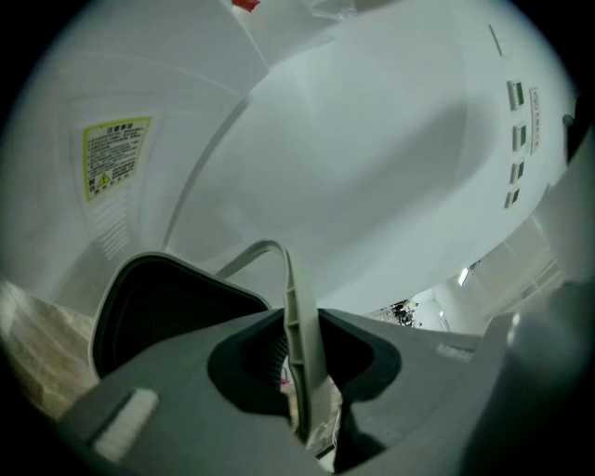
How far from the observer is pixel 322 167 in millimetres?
224

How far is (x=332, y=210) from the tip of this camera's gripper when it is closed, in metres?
0.213

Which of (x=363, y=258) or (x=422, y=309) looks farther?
(x=422, y=309)

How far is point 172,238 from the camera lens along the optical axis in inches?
13.45

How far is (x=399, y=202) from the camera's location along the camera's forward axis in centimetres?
25.8

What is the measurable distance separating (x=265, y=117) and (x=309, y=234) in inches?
9.71

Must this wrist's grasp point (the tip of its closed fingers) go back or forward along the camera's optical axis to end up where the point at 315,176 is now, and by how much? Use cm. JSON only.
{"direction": "forward", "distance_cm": 12.4}

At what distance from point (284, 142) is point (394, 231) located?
316mm

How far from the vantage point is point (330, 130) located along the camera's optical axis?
7.17 inches

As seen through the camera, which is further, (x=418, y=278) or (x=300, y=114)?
(x=418, y=278)

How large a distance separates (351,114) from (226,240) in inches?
14.96

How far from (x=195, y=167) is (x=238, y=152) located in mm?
93

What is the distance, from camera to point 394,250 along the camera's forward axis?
14.06 inches

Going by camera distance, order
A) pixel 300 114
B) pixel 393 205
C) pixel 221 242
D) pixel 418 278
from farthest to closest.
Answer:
pixel 418 278
pixel 221 242
pixel 393 205
pixel 300 114

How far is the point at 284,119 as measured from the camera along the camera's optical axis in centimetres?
17.3

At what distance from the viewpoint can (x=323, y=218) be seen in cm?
29.7

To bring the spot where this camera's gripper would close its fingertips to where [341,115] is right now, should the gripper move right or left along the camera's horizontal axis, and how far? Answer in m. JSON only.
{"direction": "right", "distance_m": 0.056}

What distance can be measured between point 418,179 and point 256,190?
0.327 m

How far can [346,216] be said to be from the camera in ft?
0.948

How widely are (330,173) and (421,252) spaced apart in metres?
0.392

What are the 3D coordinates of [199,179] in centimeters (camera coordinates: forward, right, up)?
(23.4, -19.9, 11.7)

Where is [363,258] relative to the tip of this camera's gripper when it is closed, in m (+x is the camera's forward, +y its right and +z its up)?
(0.271, 0.176, -0.006)

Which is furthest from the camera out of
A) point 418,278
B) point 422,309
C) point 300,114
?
point 422,309

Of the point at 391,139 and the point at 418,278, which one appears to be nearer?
the point at 391,139

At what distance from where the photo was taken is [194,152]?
0.194 meters

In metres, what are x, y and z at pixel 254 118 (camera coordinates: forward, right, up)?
(0.170, -0.068, 0.183)

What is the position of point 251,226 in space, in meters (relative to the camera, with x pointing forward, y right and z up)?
(0.315, -0.110, 0.028)
